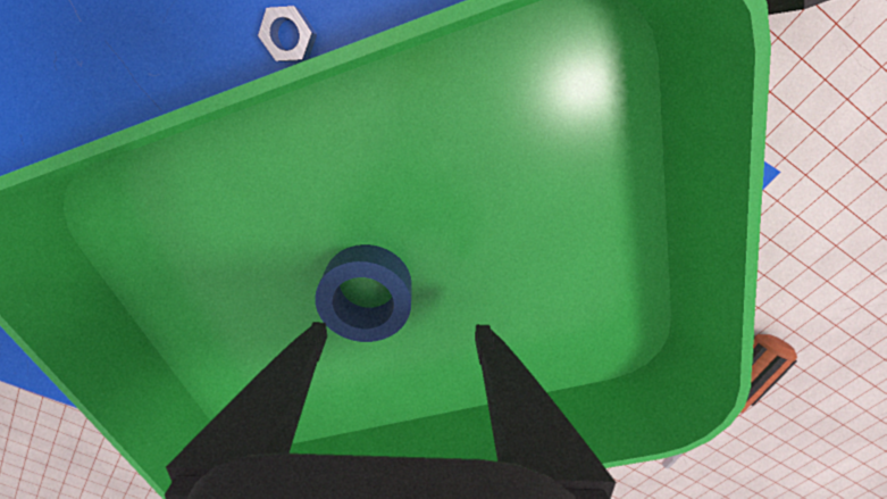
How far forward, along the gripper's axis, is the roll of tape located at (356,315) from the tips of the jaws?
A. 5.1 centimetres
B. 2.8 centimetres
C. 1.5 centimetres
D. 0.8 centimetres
B.
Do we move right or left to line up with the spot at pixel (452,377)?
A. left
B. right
B.
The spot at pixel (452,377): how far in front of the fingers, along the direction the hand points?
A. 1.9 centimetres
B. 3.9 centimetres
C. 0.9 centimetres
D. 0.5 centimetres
B.
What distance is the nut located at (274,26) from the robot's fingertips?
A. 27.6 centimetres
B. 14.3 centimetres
B.
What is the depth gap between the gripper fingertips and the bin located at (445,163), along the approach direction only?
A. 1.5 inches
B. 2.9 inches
A.
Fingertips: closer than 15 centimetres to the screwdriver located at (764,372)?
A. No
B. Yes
A.
